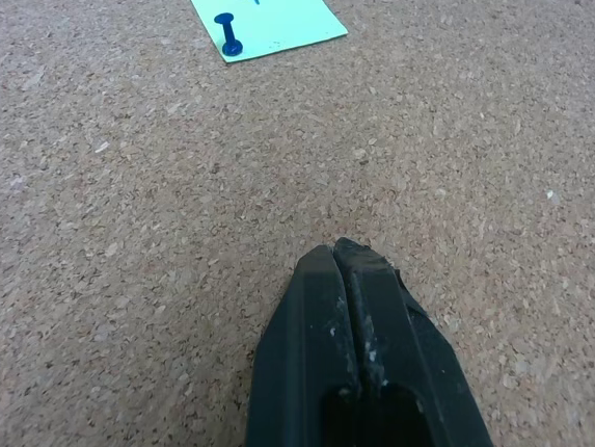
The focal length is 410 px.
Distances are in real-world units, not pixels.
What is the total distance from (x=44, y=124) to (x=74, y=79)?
0.02m

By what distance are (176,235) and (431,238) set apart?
0.07 metres

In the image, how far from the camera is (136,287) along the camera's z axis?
10.0 centimetres

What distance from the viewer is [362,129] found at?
132 millimetres

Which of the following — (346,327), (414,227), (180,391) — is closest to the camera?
(346,327)

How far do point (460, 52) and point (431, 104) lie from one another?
35 mm

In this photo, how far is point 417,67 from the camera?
151mm

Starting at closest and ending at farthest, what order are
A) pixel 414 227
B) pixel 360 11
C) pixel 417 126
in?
pixel 414 227 < pixel 417 126 < pixel 360 11

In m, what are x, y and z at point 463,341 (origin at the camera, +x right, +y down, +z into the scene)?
(0.040, 0.028, 0.097)

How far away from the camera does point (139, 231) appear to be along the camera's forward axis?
4.28 inches

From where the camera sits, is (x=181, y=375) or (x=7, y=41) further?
(x=7, y=41)

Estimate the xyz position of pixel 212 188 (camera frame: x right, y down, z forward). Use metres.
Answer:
(-0.024, -0.010, 0.117)

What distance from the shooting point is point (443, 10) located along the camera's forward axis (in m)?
0.17

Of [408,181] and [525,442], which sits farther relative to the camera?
[408,181]

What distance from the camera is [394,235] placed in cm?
11.2

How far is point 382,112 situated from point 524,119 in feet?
0.16

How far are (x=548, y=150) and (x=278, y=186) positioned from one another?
89 millimetres

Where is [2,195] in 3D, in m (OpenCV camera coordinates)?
(-0.081, -0.008, 0.113)

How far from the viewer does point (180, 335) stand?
0.10m

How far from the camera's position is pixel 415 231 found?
0.370 ft

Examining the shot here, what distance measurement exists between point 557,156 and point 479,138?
25 mm

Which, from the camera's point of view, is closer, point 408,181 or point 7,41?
point 408,181

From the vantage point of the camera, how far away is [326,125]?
132 millimetres
